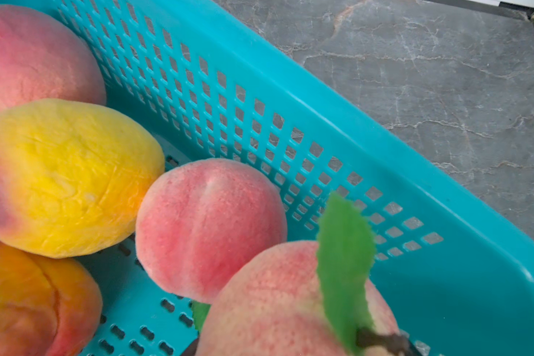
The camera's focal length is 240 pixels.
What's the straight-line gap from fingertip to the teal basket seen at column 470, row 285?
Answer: 3 inches
